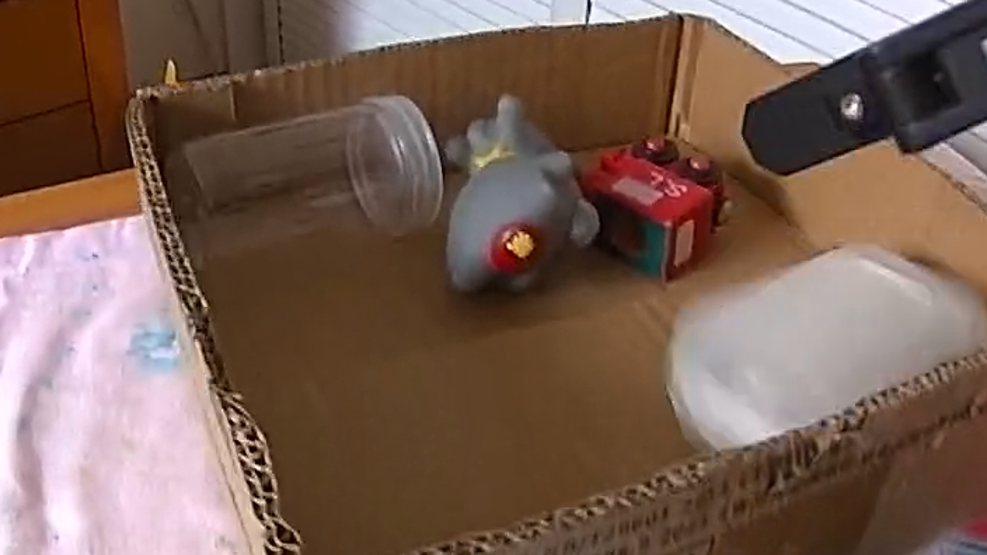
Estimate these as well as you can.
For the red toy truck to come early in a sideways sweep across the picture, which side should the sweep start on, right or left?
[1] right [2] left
1
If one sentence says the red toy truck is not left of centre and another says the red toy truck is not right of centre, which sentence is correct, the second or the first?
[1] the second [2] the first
2
